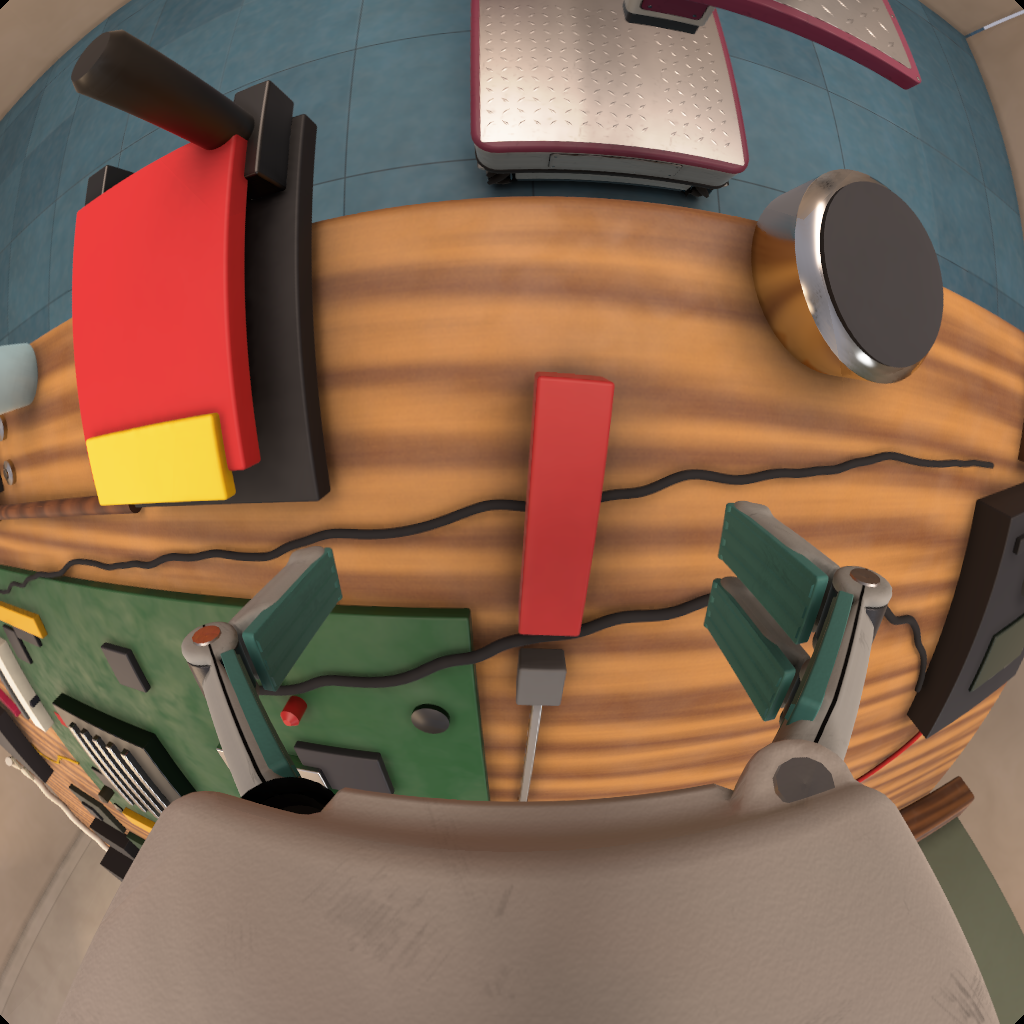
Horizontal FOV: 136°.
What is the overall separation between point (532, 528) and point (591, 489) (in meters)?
0.034

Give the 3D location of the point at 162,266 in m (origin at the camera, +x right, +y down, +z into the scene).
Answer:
(-0.164, -0.115, 0.132)

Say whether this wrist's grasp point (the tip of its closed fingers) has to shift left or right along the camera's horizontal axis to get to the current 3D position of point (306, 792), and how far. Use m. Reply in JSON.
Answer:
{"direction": "left", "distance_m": 0.032}

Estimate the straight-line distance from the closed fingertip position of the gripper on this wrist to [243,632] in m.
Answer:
0.081

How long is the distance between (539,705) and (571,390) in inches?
8.10

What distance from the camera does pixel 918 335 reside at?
5.52 inches

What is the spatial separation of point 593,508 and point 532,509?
29 mm

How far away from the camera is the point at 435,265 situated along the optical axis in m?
0.196

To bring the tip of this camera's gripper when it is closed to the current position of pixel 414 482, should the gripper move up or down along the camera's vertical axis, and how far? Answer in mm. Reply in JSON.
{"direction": "up", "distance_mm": 35}

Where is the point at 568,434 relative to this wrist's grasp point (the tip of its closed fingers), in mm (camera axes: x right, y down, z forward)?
(21, -53, 62)

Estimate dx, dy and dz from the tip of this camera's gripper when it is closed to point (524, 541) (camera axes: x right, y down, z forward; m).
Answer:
(0.002, -0.003, 0.096)

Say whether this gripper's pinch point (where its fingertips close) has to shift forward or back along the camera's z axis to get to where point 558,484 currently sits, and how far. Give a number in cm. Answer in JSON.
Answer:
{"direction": "forward", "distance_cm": 7.2}

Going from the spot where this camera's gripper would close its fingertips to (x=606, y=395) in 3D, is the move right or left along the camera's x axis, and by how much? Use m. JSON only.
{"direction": "right", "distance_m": 0.037}

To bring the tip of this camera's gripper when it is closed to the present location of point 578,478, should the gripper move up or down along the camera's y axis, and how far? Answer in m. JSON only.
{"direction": "up", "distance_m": 0.034}

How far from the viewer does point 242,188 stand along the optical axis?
131 millimetres

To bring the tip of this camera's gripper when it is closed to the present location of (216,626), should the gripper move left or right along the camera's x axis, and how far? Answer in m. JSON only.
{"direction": "left", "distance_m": 0.074}

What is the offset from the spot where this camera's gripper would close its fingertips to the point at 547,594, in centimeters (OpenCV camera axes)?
(1.4, 2.5, 9.6)

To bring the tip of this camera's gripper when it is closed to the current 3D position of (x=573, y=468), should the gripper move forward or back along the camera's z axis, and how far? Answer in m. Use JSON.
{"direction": "forward", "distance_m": 0.068}

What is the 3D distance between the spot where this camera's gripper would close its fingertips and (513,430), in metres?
0.116

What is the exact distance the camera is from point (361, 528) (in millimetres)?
249
